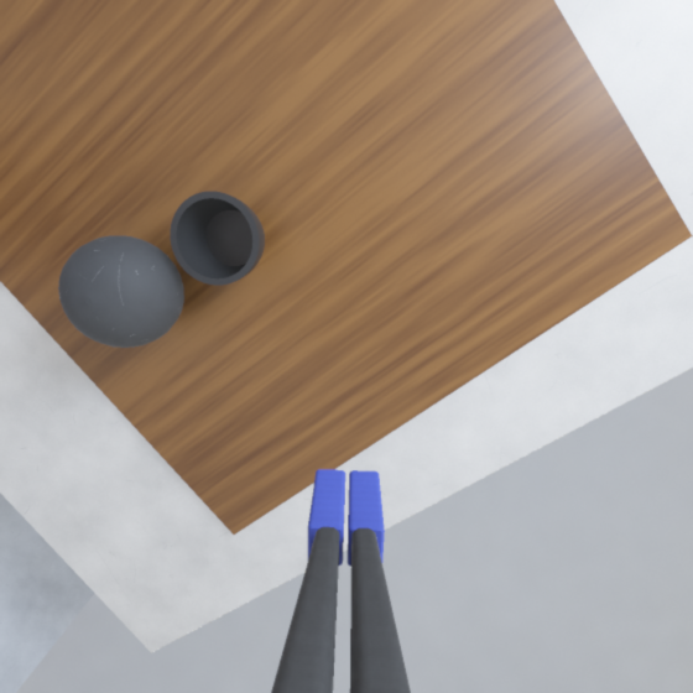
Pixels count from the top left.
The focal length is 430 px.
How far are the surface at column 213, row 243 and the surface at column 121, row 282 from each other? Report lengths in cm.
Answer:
6.5cm
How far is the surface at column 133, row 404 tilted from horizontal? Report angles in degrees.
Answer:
0 deg
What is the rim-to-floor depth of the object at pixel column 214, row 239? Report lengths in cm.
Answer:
3.0cm
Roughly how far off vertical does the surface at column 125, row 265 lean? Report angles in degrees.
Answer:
42 deg
